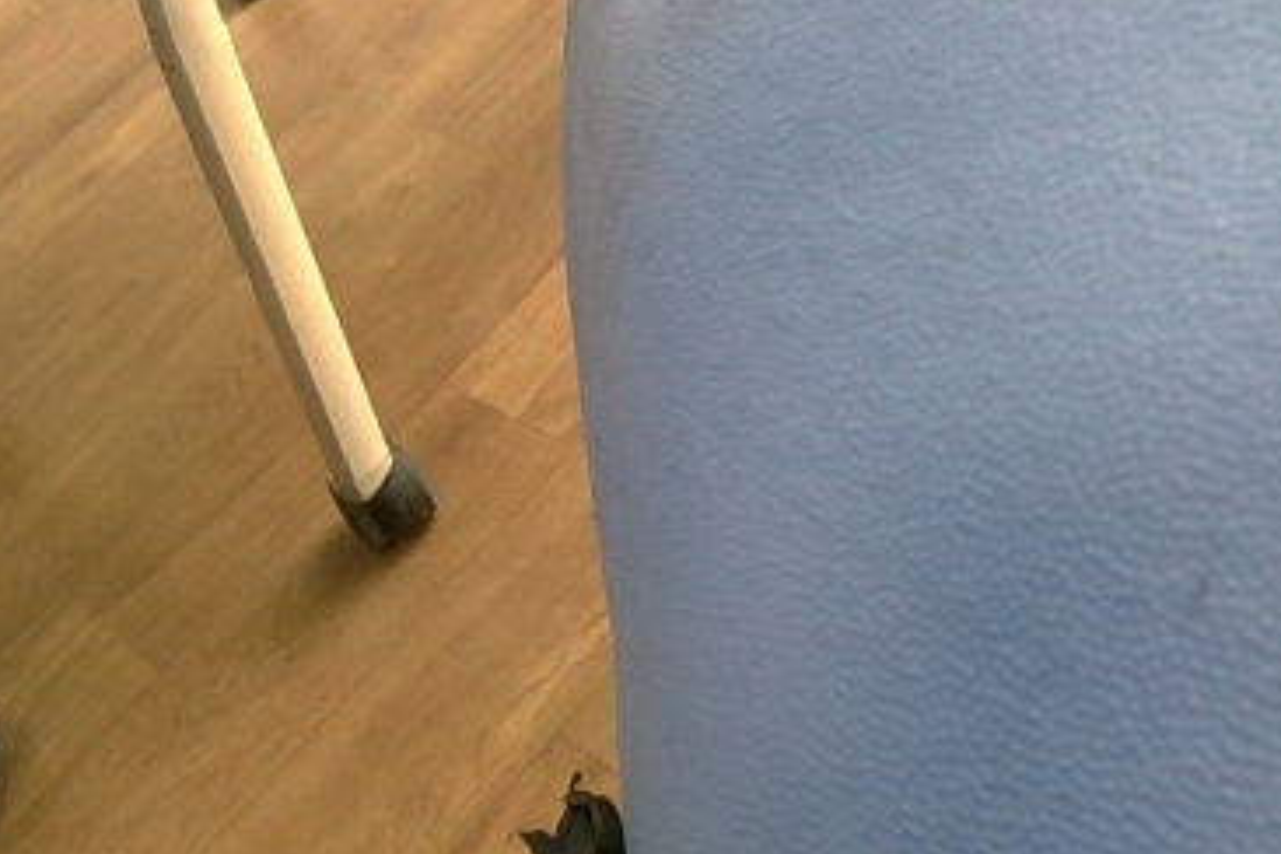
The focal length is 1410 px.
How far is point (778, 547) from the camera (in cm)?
6.8
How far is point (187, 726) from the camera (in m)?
0.753
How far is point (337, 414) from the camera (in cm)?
68.7
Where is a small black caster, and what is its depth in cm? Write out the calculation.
Position in the image: (393, 516)
Endpoints: (358, 530), (423, 477)
Span in the image = √((423 - 358)² + (530 - 477)²) = 84 px
True span ≈ 4.4 cm
Distance = focal length · true span / span in the image = 1410 · 4.4 / 84 = 73.9 cm
